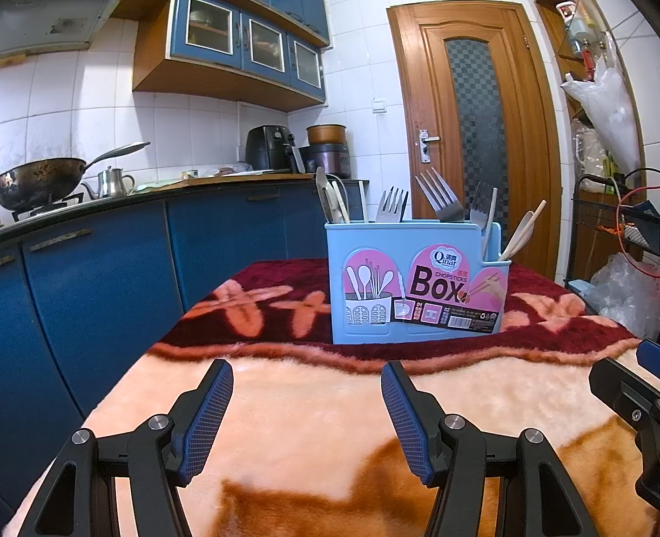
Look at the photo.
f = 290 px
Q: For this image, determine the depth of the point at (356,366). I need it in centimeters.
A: 22.8
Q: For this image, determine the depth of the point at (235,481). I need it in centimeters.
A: 12.0
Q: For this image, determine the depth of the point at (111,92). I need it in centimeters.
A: 75.3
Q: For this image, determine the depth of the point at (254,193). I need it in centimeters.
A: 89.3
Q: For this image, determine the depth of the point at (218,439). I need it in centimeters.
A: 15.1
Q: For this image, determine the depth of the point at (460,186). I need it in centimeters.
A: 134.2
